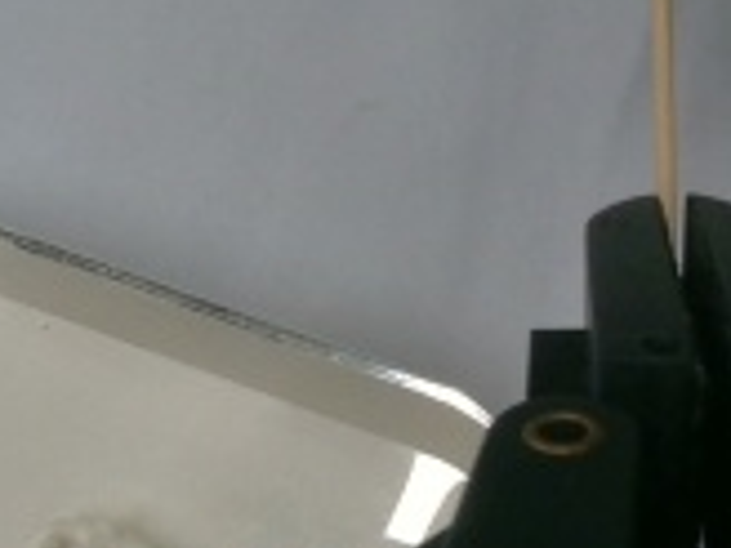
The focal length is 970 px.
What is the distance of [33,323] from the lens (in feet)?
0.58

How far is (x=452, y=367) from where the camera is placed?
0.527ft

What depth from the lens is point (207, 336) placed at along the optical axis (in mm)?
158

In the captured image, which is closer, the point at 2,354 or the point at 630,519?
the point at 630,519

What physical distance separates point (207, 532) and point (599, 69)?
4.00 inches

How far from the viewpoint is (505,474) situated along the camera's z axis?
2.59 inches

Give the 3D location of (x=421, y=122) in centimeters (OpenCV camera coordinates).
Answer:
(1.1, -2.7, 17.5)

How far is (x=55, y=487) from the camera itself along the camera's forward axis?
168mm

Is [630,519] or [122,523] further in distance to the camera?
[122,523]

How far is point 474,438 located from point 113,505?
60mm

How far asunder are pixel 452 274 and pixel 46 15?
98 mm

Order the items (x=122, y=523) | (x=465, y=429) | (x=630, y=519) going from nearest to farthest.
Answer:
(x=630, y=519) < (x=465, y=429) < (x=122, y=523)

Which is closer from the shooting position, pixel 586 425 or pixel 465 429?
pixel 586 425

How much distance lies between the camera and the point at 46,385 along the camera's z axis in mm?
174

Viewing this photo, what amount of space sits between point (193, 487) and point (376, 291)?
42 mm

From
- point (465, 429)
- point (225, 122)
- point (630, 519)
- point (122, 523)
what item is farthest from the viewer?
point (225, 122)

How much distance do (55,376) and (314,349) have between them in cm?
5.1

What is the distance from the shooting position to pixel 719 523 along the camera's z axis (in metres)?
0.08

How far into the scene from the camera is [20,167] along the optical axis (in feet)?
0.63

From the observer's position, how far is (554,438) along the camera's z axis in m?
0.07

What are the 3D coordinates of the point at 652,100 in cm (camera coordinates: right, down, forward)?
(5.1, -3.1, 16.5)

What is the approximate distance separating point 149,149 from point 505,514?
13.9 cm

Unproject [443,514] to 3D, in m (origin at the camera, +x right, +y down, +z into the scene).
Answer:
(0.013, 0.037, 0.151)
